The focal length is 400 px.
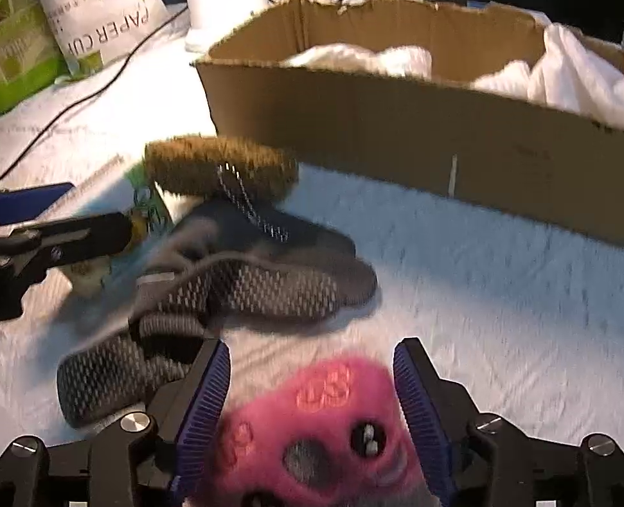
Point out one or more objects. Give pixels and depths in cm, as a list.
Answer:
- brown plush [221, 167]: 17.3 cm
- torn cardboard box [439, 132]: 16.3 cm
- pink plush toy [311, 453]: 10.1 cm

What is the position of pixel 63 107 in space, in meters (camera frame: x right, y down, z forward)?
(-0.262, -0.152, 0.337)

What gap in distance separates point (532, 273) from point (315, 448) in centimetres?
12.5

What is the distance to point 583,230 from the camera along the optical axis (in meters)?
0.167

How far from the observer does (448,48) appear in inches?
9.32

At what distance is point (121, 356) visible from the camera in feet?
0.432

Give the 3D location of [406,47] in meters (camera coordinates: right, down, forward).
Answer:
(0.063, -0.136, 0.232)

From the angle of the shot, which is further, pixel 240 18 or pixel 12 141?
pixel 240 18

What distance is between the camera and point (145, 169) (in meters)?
0.170

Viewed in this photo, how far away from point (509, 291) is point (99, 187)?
192mm

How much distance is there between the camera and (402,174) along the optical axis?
19.8 cm

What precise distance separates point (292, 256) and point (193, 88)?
220 millimetres

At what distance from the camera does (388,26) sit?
24.4 centimetres

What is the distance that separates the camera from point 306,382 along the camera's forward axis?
0.117 meters

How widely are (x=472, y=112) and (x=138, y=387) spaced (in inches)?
6.60

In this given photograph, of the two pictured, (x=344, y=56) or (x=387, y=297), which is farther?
(x=344, y=56)

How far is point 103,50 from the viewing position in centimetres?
36.8

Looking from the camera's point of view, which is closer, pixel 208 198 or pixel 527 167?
pixel 527 167
